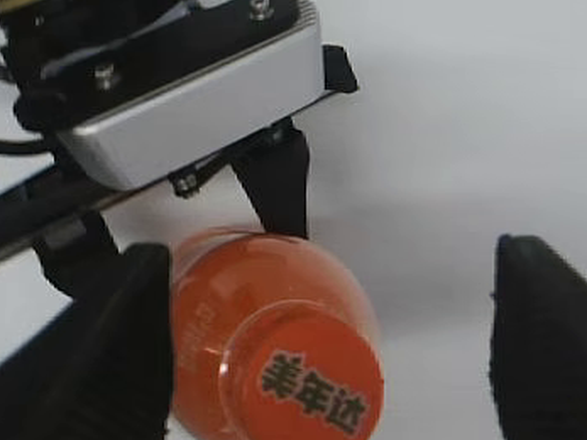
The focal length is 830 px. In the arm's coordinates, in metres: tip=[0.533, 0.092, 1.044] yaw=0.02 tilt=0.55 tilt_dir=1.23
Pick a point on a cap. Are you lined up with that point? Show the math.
Cap: at (313, 386)
Where the gripper would land: (257, 258)
Error right in the picture ≈ 0.004 m
Error up in the picture ≈ -0.021 m
Picture right, in the arm's axes = (cos(yaw), sin(yaw)) = (cos(0.02), sin(0.02)) = (1.000, 0.020)
Picture up, in the arm's axes = (-sin(yaw), cos(yaw)) = (-0.020, 1.000)
Move = error right × picture right + error up × picture up = 0.004 × (1.000, 0.020) + (-0.021) × (-0.020, 1.000) = (0.004, -0.021) m
Target = tip + move = (0.533, 0.092) + (0.004, -0.021) = (0.537, 0.071) m
Length of the move = √(0.004² + (-0.021)²) = 0.021 m
Lined up (within 0.02 m)? 0.021 ≥ 0.02, so no
